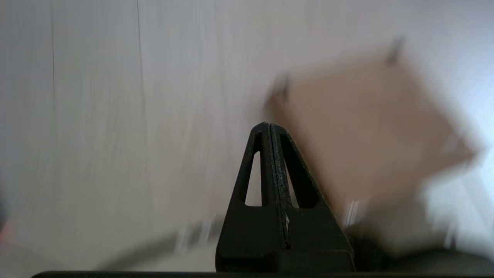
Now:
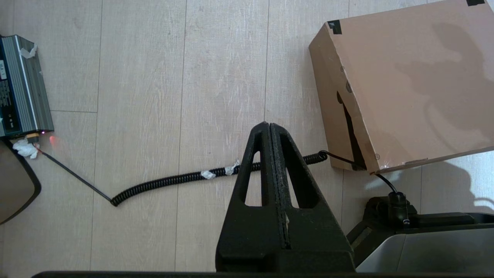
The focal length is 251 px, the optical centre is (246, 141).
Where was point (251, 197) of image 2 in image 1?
hidden
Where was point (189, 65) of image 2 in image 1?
[152, 130]
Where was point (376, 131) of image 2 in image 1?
[341, 173]
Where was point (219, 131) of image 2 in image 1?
[192, 190]
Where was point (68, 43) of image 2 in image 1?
[19, 128]
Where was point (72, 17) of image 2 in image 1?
[21, 102]
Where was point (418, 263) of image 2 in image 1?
out of view
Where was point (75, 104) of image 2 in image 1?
[34, 190]
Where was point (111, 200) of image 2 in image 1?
out of view
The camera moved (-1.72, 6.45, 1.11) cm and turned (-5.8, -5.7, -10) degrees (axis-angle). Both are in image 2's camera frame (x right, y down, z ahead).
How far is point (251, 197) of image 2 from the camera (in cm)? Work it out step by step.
Same point in image 1: hidden, so can't triangulate
Depth by eye ≈ 62.3 cm
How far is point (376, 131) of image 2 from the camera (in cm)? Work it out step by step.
Same point in image 1: (341, 173)
Lens distortion: small
Corrected for the turn = (341, 173) rotated by (5.8, 5.7, 10) degrees = (364, 167)
Disparity in y = 167 - 131 = 36 px
Pixels from centre = 167 - 141 = 26 px
Depth = (focal length * move down - pixels from centre * move ahead) / disparity = (251 * 6.45 - 26 * 1.11) / 36 = (1618.95 - 28.86) / 36 = 1590.09 / 36 = 44.2 cm
